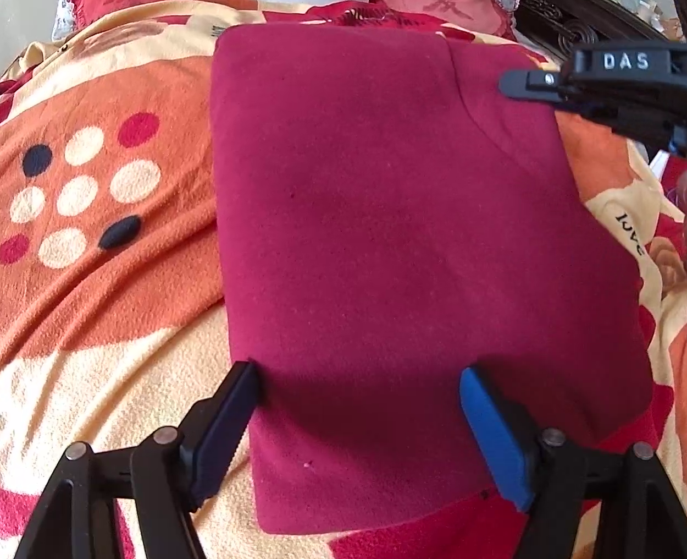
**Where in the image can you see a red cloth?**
(388, 244)

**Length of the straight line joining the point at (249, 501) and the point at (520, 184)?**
8 inches.

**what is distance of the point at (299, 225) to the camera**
5 inches.

